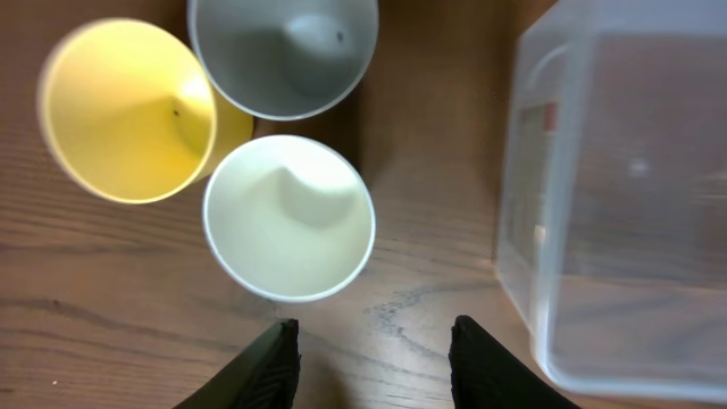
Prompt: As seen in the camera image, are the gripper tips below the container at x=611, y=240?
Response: yes

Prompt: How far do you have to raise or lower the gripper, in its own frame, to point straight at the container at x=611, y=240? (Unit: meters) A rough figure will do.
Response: down 0.06 m

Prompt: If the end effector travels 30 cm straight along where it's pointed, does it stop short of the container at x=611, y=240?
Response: no

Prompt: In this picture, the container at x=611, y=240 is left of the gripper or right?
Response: right

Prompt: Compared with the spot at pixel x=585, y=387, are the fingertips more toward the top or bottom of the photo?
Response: top

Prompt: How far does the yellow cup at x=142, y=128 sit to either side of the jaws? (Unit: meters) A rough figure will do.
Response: left 0.13 m

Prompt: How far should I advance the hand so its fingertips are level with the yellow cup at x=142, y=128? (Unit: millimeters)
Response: 137 mm

